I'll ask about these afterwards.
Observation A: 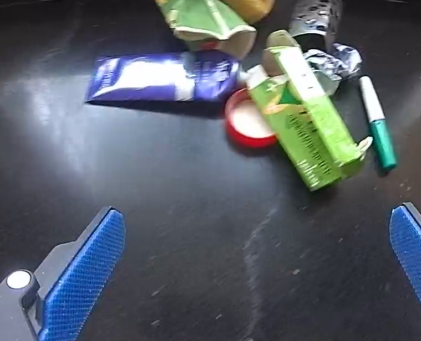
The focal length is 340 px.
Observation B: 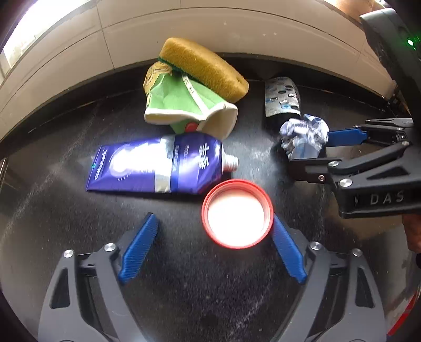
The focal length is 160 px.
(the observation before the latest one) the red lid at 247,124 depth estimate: 275 millimeters.
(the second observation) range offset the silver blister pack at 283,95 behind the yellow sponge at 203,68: 37 millimeters.
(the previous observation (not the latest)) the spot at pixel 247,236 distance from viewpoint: 248 millimeters.
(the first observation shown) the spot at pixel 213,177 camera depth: 266 millimeters.
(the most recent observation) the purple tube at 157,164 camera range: 125 millimeters.
